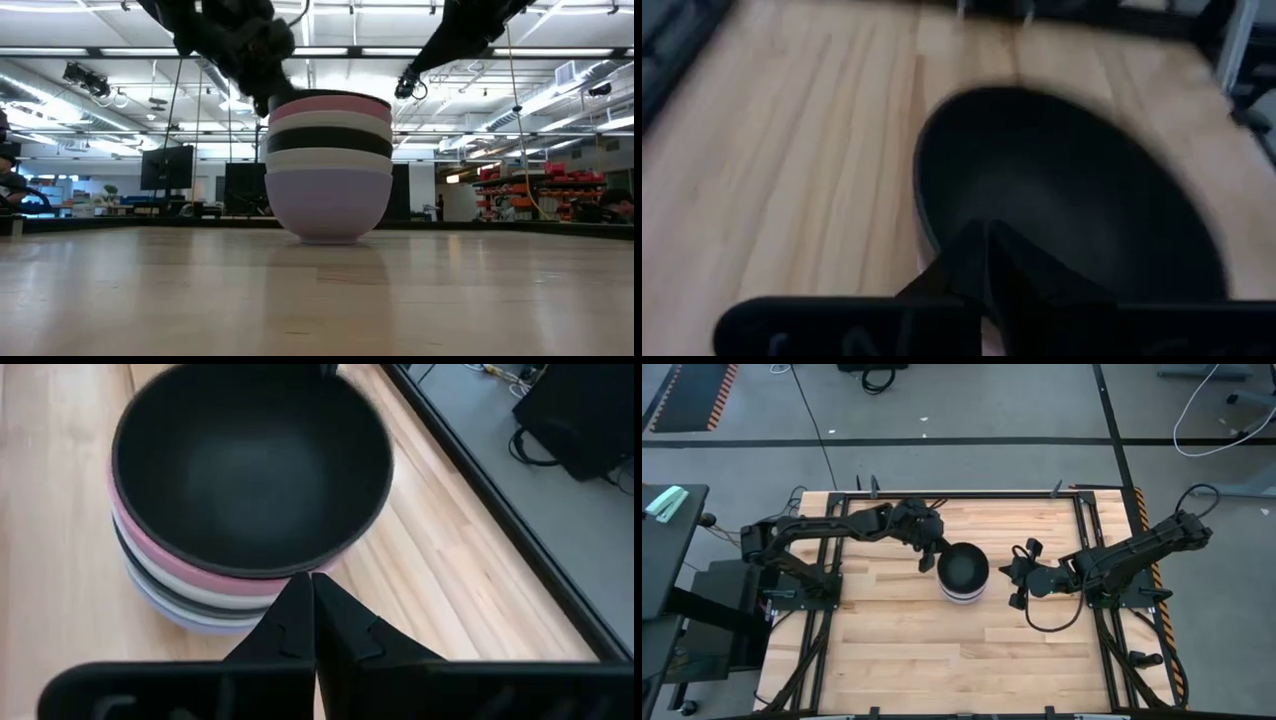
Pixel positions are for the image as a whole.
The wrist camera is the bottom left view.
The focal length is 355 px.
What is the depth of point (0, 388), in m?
0.386
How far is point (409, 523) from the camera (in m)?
0.401
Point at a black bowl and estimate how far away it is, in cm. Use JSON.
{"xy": [252, 457], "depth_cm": 23.3}
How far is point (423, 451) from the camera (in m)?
0.481
